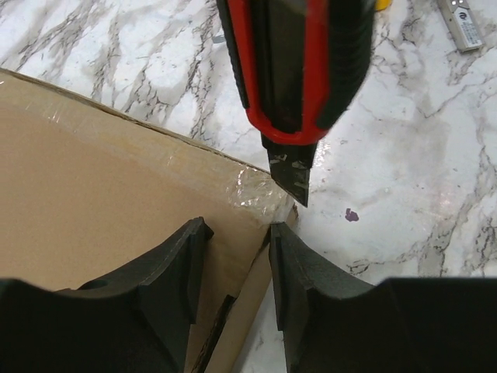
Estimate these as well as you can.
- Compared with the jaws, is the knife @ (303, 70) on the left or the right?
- Should be right.
